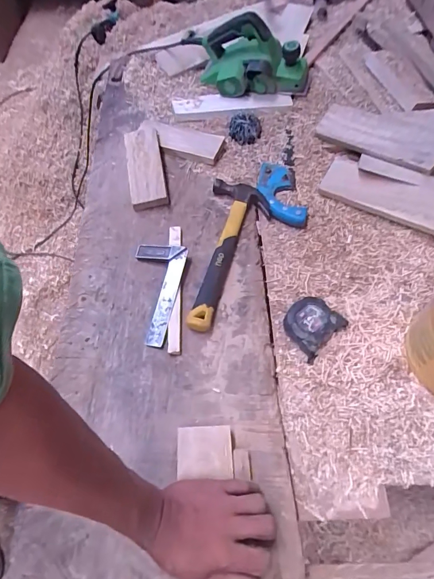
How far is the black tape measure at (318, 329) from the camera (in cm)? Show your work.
Edge pixels: (347, 320), (307, 362)
True size ≈ 9.6 cm
Size in the image = √((347 - 307)² + (362 - 320)²) = 58 px
Focal length ≈ 360 px
Distance = focal length · true size / size in the image = 360 · 9.6 / 58 = 59.6 cm
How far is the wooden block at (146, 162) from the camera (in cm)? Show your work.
Edge pixels: (140, 125), (154, 207)
True size ≈ 17.0 cm
Size in the image = √((154 - 140)² + (207 - 125)²) = 83 px
Distance = focal length · true size / size in the image = 360 · 17.0 / 83 = 73.7 cm
